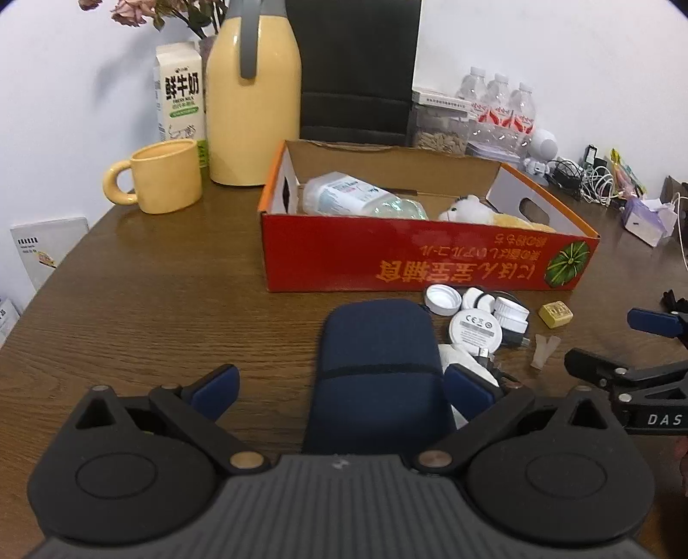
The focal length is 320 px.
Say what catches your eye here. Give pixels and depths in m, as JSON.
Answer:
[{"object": "pouch", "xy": [379, 370], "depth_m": 0.159}, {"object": "box", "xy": [426, 262], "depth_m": 0.245}]

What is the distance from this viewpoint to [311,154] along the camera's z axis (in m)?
0.395

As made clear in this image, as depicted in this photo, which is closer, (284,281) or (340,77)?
(284,281)

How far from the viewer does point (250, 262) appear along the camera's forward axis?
0.939 ft

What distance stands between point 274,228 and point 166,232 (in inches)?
7.44

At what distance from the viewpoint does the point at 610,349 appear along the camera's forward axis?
0.224m

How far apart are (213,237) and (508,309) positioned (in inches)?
11.32

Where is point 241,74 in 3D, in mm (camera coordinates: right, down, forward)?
(-122, -258, 313)

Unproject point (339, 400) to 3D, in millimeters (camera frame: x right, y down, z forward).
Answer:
(-1, 55, 149)

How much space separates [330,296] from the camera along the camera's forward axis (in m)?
0.256

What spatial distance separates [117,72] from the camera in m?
0.461

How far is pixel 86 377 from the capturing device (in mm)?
168

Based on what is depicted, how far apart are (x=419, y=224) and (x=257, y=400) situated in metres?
0.159

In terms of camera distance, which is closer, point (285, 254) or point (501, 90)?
point (285, 254)

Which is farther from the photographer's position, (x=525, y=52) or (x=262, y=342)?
(x=525, y=52)

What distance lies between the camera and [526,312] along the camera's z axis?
22.2cm

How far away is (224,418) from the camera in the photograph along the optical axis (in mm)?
166

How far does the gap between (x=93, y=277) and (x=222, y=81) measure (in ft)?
0.932
